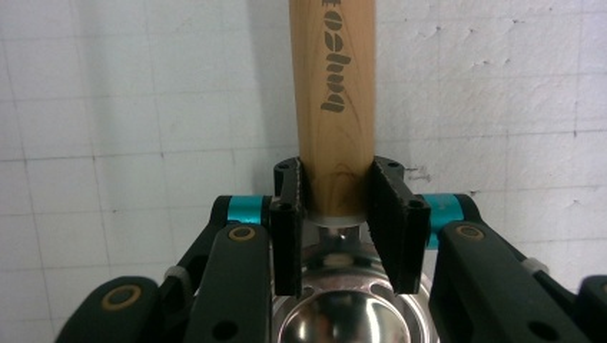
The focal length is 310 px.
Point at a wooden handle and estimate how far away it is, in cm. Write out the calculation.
Position in the image: (331, 23)
Edge pixels: (297, 112), (372, 112)
Size in pixels = 372 - 297 = 75 px
Physical size ≈ 2.0 cm
Distance from the camera = focal length * physical size / size in pixels = 310 * 2.0 / 75 = 8.3 cm
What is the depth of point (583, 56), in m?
0.107
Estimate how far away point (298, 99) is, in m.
0.085
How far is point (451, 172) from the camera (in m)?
0.111
